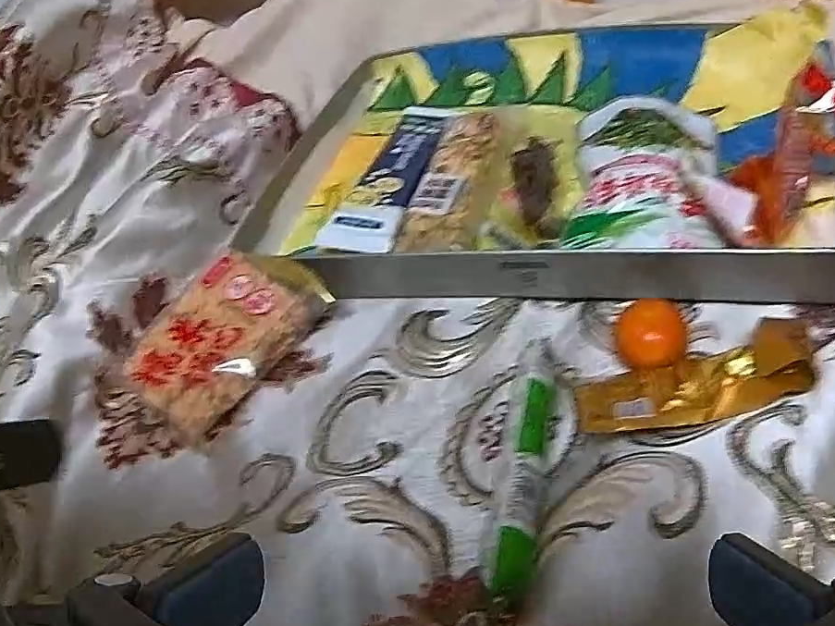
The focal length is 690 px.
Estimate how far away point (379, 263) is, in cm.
35.8
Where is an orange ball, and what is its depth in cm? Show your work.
Position in the image: (650, 334)
Opposite edges: (614, 334), (687, 334)
Size in pixels = 687 - 614 = 73 px
Physical size ~ 3.2 cm
Depth = focal length * physical size / size in pixels = 690 * 3.2 / 73 = 30.2 cm
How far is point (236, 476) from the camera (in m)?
0.296
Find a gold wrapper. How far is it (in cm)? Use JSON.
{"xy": [753, 375], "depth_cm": 25.3}
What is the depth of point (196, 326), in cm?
34.4
